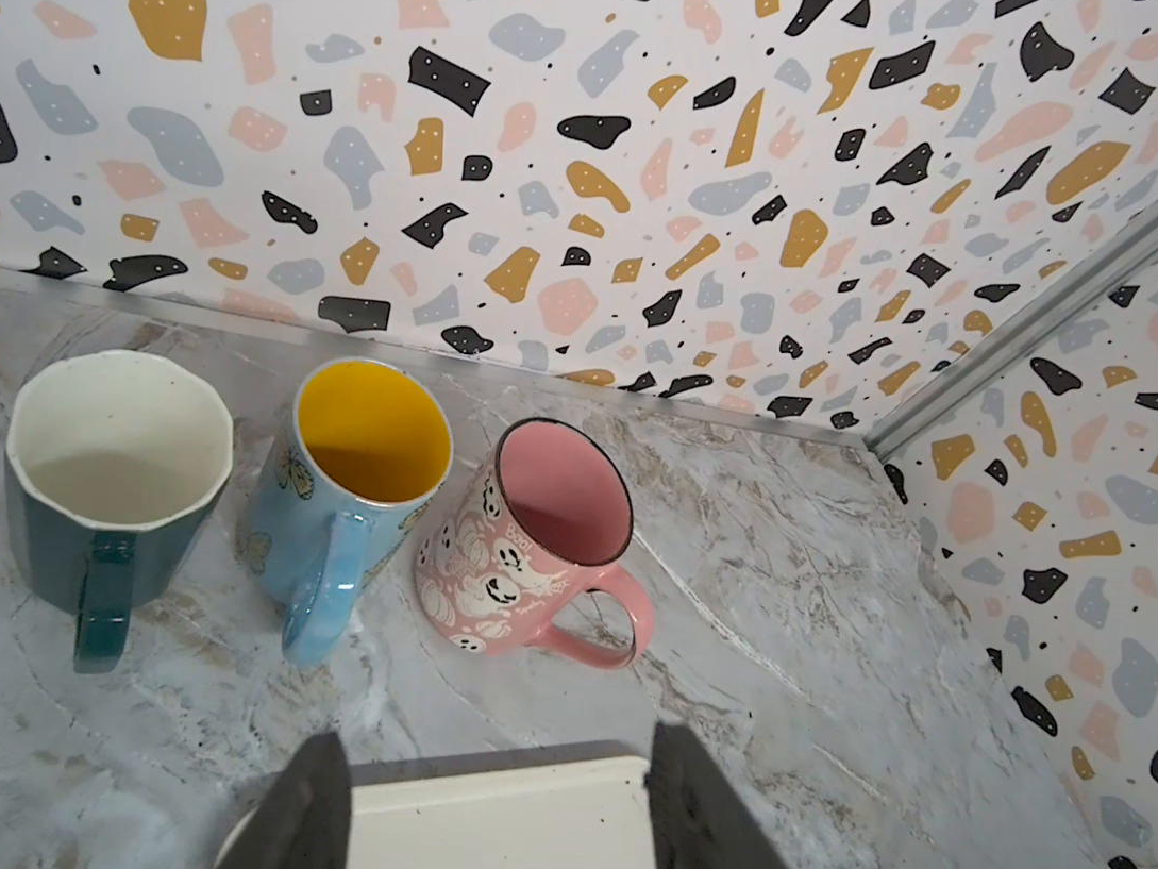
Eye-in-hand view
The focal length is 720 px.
Turning the picture a quarter turn counterclockwise, is the teal mug at pixel [122, 429] then below or above the pink mug at pixel [533, 544]?
1: above
2: below
=> 2
If the image is read out row by row starting from the top, is the teal mug at pixel [122, 429] reached before the teal handle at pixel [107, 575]?
1: no
2: yes
=> 2
Which way do you tap the teal mug at pixel [122, 429], left or right in this view, to open the gap between it and the pink mug at pixel [533, 544]?
1: right
2: left
=> 2
Would moving the teal handle leftward in the camera view bring it horizontally closer to the blue mug at pixel [349, 500]?
1: yes
2: no
=> 2
A curtain drawn across the picture starting from the left side would cover which first, the blue mug at pixel [349, 500] or the teal handle?
1: the teal handle
2: the blue mug
=> 1
Using top-left origin pixel coordinates, which of the teal handle or the teal mug at pixel [122, 429] has the minimum vertical coordinate?
1: the teal mug
2: the teal handle
=> 1
